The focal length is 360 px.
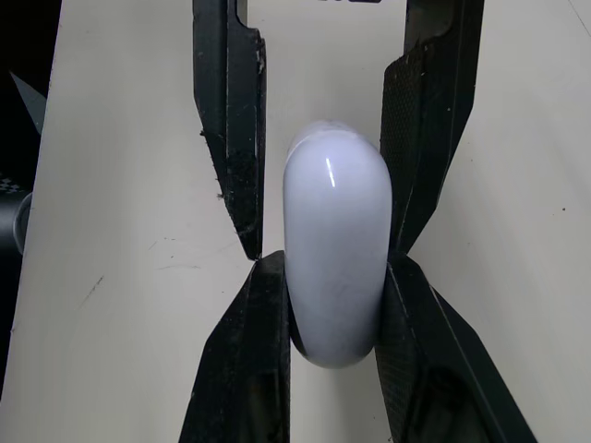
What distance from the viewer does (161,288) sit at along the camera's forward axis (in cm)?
20.1

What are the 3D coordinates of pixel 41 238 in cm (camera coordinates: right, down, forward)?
(-15.5, 0.9, 21.8)

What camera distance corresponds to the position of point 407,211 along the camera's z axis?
8.6 cm

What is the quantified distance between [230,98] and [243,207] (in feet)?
0.080

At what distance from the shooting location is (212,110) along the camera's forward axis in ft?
0.260

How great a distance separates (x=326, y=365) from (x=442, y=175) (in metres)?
0.049

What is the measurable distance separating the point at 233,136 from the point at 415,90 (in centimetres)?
4.2

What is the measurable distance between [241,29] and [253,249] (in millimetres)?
50

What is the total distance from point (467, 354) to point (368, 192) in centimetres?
3.2

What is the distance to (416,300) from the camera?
0.066 m

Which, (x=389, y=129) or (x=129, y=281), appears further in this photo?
(x=129, y=281)

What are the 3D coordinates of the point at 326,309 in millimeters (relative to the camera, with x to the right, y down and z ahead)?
(6, 17, 70)

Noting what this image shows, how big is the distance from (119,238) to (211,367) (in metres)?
0.178

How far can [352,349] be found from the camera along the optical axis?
7.3 centimetres

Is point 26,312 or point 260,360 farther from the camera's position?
point 26,312

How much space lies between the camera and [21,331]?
0.196 metres

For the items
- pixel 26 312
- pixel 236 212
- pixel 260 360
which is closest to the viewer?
pixel 260 360

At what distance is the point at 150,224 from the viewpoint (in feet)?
0.711

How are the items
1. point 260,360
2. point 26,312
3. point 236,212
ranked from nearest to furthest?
point 260,360 → point 236,212 → point 26,312

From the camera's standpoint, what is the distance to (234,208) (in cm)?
8.5

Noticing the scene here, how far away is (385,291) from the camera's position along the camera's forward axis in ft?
0.244

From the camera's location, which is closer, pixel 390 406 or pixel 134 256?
pixel 390 406

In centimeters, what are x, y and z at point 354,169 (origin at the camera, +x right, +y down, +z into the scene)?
(1.0, -1.0, 6.5)
